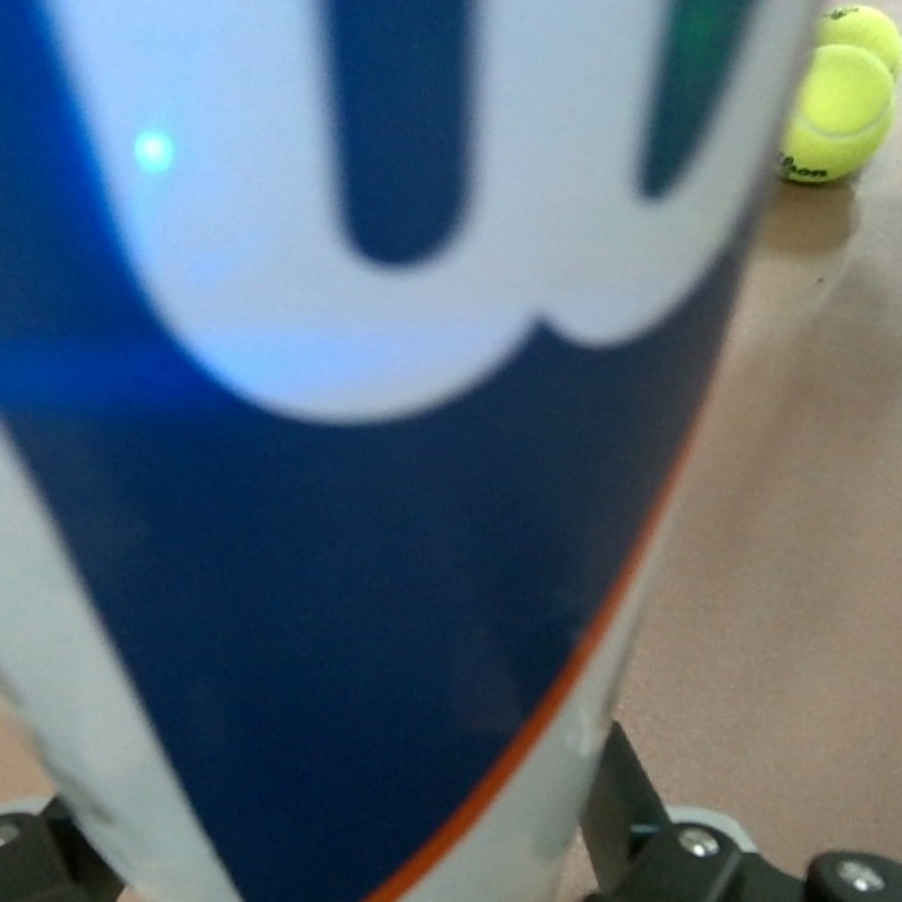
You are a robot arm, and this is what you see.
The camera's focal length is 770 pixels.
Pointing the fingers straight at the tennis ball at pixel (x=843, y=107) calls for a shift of 8.8 inches to the right and 9.1 inches up.
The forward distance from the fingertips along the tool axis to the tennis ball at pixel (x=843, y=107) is 9.5 inches.
